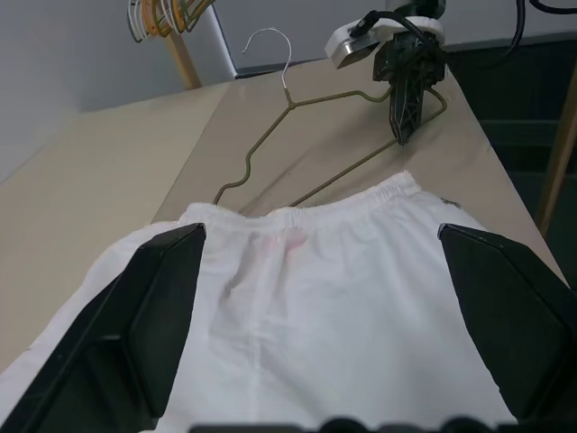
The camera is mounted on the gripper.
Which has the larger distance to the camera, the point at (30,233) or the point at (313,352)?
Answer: the point at (30,233)
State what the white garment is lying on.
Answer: A beige tabletop
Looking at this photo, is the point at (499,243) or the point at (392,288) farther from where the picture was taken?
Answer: the point at (392,288)
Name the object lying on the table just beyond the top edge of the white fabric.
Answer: A clothes hanger
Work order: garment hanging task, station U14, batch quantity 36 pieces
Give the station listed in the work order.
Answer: The station listed is U14.
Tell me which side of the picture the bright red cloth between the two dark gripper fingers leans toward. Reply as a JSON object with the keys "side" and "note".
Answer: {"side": null, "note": "The cloth between the gripper fingers is white, not bright red, and it spreads across the lower part of the picture."}
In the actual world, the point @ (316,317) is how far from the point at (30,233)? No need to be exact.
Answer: approx. 43 centimetres
